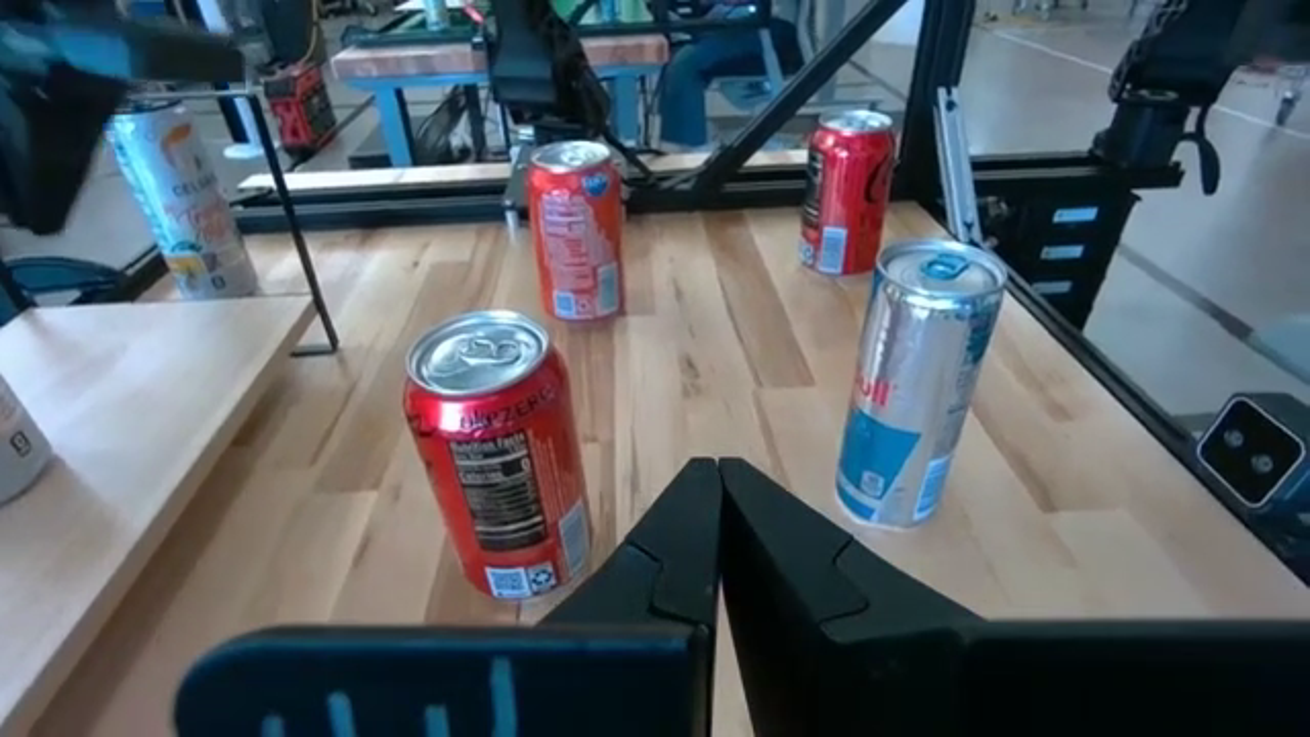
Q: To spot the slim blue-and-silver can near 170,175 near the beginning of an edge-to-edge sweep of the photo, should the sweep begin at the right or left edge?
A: left
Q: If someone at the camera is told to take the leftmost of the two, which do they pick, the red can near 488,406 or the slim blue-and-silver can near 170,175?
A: the slim blue-and-silver can
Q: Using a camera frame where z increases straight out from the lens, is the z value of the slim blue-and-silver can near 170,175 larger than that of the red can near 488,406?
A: yes
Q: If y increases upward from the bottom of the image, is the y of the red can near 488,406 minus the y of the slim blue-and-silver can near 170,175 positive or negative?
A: negative
